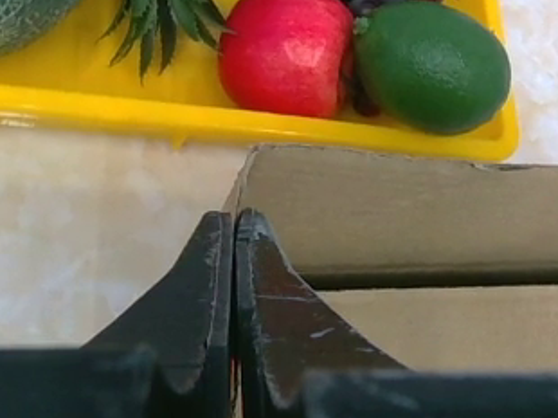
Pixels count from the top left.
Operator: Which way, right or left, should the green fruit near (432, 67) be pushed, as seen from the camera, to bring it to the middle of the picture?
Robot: left
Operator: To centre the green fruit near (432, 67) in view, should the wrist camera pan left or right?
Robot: right
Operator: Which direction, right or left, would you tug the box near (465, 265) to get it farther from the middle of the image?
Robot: right
